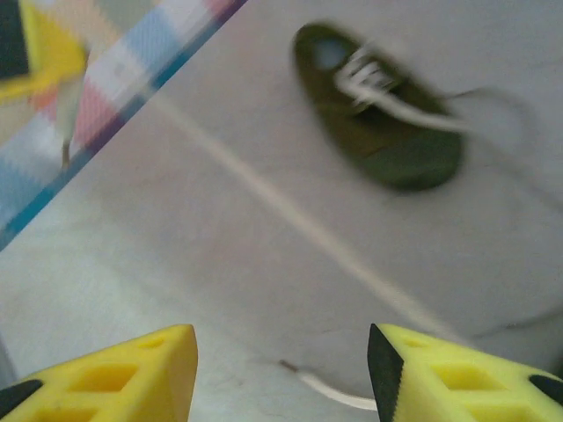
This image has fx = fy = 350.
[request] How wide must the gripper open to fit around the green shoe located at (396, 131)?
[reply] 9.7 centimetres
